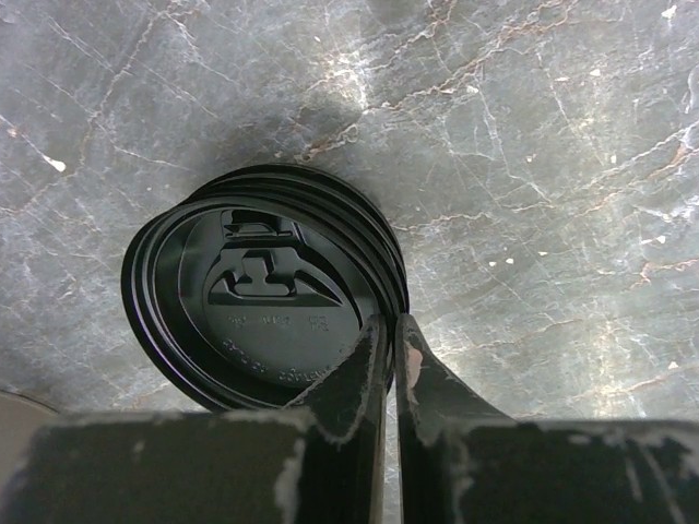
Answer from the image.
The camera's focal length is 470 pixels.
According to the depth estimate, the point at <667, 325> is 7.9 inches from the camera.
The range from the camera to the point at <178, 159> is 7.4 inches.
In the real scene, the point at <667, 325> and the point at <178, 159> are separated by 8.7 inches, point to point.
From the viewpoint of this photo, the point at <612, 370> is 8.6 inches away.
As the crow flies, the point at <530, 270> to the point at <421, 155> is 2.7 inches.
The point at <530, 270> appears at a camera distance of 7.6 inches.
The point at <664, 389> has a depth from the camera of 8.7 inches.
